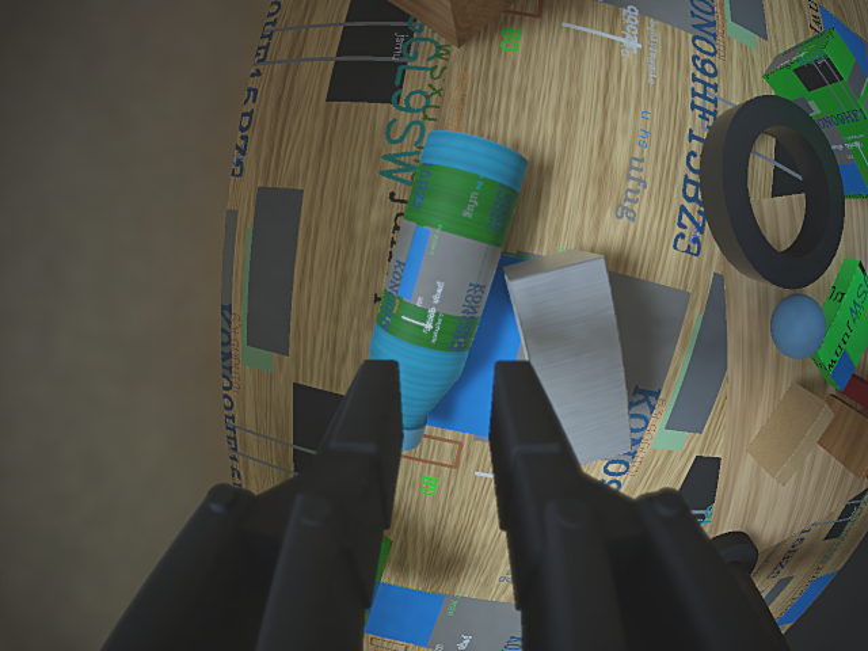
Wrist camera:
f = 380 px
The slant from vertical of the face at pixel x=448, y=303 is 70°.
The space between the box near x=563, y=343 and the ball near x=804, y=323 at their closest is 4.6 inches.
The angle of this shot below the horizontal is 74°.
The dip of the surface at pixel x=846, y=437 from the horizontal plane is 90°.
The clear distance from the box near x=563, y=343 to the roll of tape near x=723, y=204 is 3.3 inches.
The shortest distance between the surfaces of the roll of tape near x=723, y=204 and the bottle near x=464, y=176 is 4.1 inches.
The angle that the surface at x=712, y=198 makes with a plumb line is 0°.
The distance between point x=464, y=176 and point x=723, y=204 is 5.3 inches.
